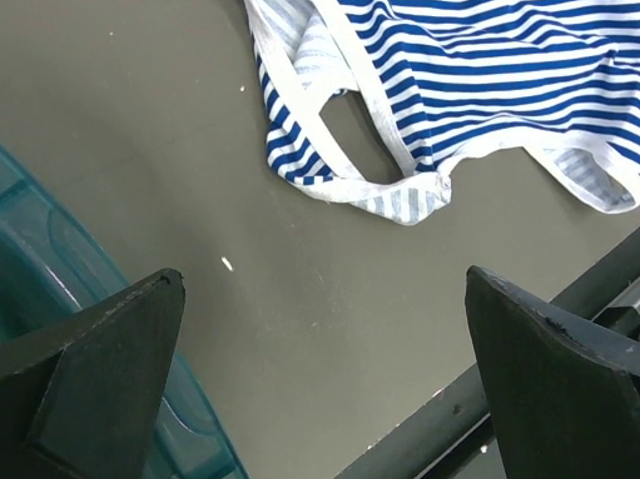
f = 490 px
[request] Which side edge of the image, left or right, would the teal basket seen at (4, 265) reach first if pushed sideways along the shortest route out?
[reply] left
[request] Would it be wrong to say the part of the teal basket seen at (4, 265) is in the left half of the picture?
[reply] no
